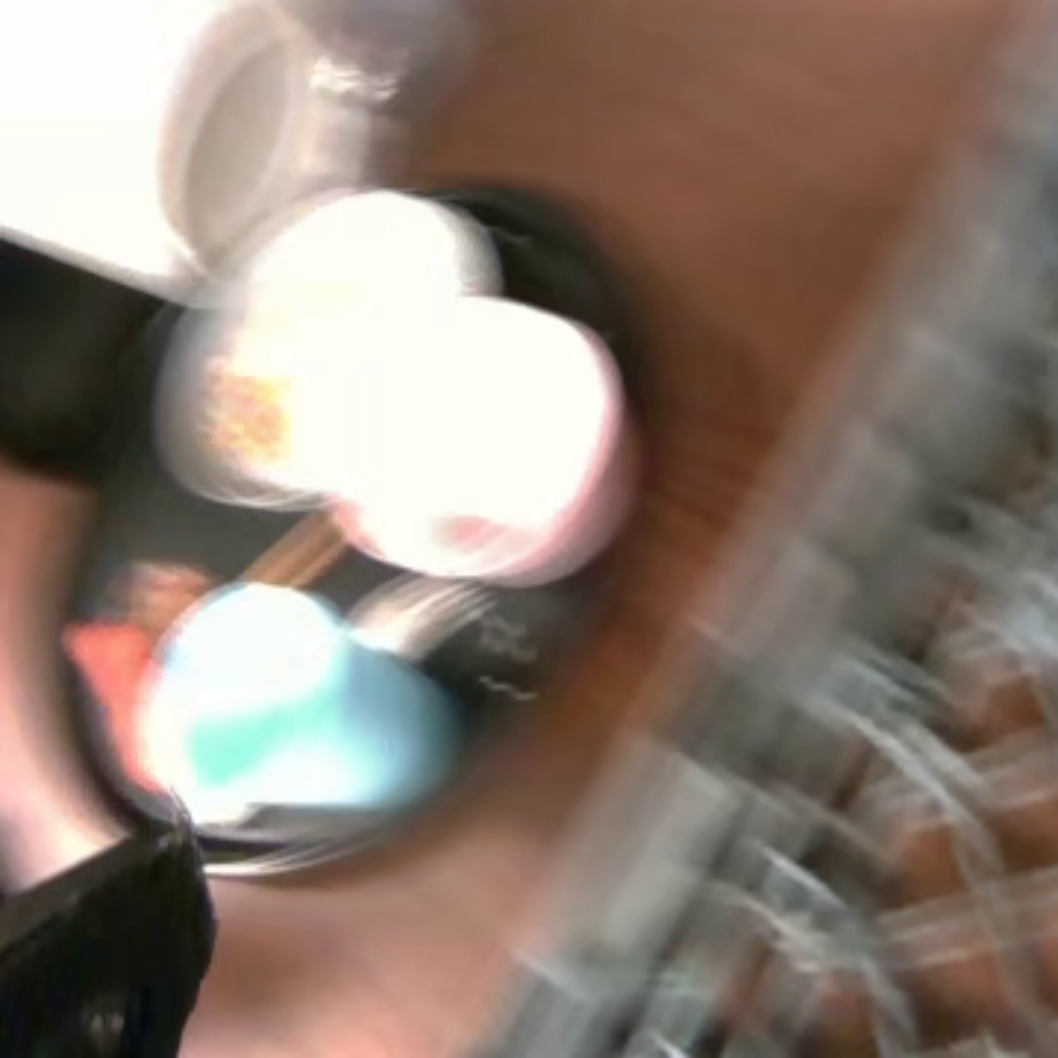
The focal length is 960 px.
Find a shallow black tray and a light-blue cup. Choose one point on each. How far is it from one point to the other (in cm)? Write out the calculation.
Shallow black tray: at (154, 524), depth ≈ 53.0 cm
Light-blue cup: at (298, 721), depth ≈ 31.8 cm
Gap in the image plane ≈ 17.4 cm
Depth gap = 53.0 − 31.8 = 21.2 cm
Total distance = √(gap in the image plane² + depth gap²) = √(17.4² + 21.2²) = 27.4 cm
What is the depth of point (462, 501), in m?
0.434
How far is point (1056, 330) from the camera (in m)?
0.334
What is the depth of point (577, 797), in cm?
36.3
